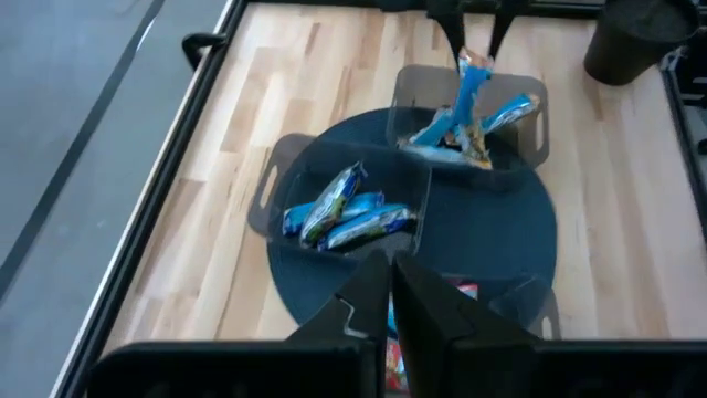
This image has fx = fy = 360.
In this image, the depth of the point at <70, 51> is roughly 189 cm.
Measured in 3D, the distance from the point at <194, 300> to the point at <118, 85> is 178 cm.
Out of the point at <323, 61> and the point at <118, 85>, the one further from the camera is the point at <118, 85>.
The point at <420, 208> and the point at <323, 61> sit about 33 cm from each other.
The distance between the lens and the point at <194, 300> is 45 cm.
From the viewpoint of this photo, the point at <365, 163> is 46 cm away.
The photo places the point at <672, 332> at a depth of 40 cm.
